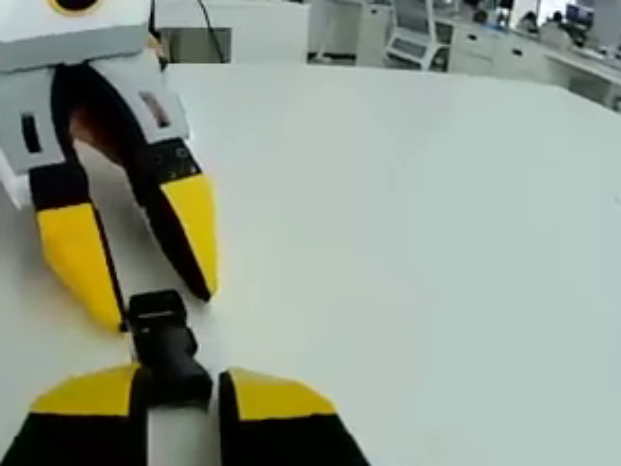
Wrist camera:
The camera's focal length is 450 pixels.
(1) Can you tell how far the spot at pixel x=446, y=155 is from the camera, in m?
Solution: The depth is 0.36 m.
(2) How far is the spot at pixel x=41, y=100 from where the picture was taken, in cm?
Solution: Looks like 15 cm.
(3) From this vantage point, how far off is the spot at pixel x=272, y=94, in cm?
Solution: The depth is 45 cm.
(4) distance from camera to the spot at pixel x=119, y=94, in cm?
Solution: That's 17 cm.
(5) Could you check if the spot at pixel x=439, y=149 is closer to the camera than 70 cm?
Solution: yes
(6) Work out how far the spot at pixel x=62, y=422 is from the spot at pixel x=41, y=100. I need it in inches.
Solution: About 5 in apart.
